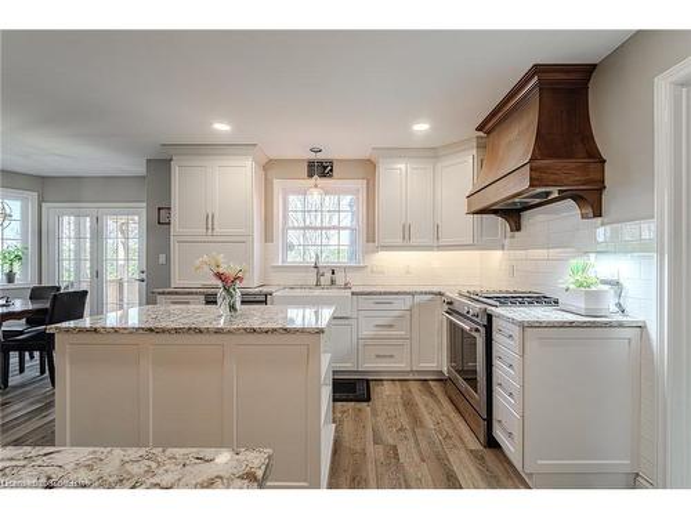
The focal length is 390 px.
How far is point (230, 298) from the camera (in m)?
2.385
